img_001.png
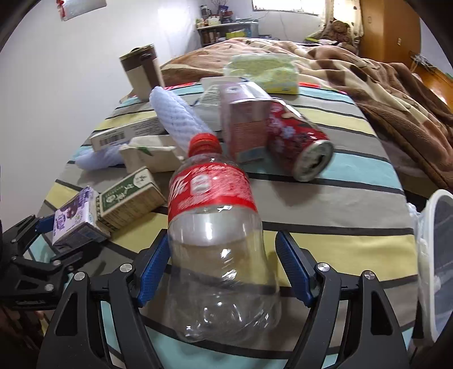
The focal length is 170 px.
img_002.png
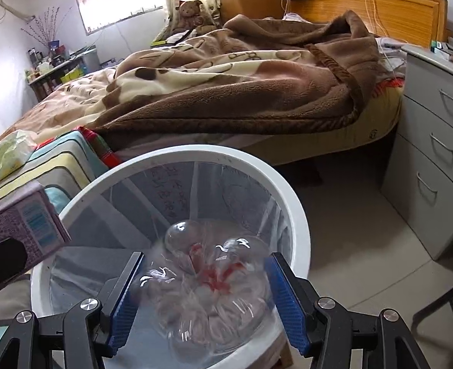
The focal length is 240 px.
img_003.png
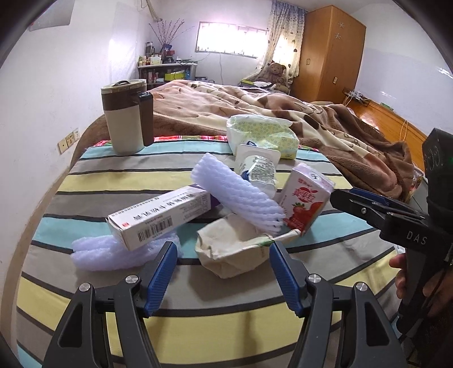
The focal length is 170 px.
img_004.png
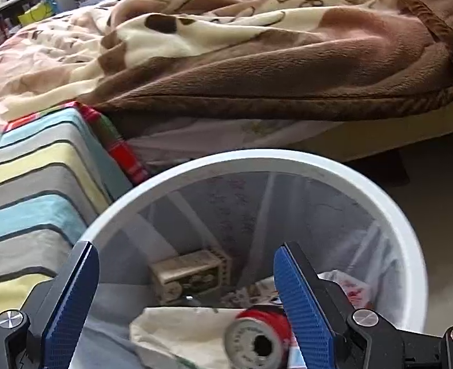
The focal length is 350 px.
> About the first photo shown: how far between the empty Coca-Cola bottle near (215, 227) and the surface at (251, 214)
roughly 2.3 centimeters
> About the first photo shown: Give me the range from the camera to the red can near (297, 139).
roughly 13.1 centimeters
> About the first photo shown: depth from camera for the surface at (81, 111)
roughly 78.5 centimeters
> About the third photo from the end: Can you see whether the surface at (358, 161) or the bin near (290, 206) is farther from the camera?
the surface at (358, 161)
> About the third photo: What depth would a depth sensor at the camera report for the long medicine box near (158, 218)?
roughly 13.5 centimeters
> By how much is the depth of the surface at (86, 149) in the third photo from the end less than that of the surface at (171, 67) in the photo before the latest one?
127.7 centimeters
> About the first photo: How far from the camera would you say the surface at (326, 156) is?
roughly 13.8 centimeters
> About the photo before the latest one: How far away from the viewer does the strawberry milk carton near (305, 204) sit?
roughly 17.7 centimeters
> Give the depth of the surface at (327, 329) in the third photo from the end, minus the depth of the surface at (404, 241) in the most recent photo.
-13.4 centimeters
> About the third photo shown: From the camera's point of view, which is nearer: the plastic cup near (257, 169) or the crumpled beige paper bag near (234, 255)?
the crumpled beige paper bag
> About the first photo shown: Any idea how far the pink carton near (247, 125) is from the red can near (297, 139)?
roughly 4.5 centimeters
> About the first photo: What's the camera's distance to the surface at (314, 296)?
roughly 5.8 centimeters
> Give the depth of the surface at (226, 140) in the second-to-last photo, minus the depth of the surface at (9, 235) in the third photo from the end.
29.1 centimeters
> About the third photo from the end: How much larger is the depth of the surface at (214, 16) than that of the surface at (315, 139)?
roughly 146.7 centimeters
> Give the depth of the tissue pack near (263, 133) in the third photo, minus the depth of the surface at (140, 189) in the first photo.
17.5 centimeters
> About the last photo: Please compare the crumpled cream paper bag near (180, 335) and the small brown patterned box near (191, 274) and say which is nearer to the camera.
the crumpled cream paper bag
